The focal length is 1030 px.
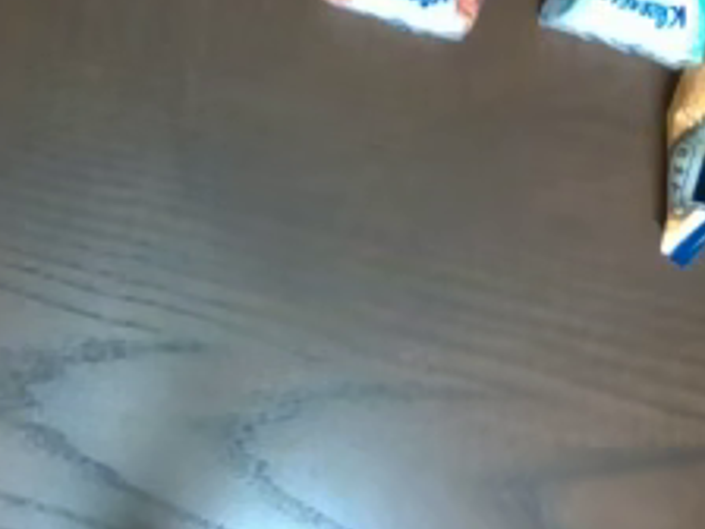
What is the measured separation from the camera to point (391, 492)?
0.400m

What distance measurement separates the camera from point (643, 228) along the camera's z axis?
0.388m

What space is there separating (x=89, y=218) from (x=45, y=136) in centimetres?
3.4

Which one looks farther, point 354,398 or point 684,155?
point 354,398

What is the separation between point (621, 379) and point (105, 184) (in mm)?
205

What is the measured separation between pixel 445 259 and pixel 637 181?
0.245ft

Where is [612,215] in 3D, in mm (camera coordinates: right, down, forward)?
(93, -18, 386)

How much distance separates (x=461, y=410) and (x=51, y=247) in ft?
0.543

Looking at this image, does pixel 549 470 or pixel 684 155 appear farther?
pixel 549 470

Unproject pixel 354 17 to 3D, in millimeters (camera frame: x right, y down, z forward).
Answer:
(0, -89, 366)

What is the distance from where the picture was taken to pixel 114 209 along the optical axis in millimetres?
373

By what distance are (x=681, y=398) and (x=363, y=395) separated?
0.118 m

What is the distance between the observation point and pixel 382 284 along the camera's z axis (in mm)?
385

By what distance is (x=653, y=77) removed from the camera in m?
0.378

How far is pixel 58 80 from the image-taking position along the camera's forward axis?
363 millimetres

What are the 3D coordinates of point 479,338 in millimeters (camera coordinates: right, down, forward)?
(46, 27, 391)

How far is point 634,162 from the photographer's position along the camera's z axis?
15.08 inches

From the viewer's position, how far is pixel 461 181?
0.380 meters

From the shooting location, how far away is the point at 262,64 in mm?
367

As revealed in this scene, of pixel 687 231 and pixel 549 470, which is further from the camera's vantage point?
pixel 549 470

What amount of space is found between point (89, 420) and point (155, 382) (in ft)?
0.098
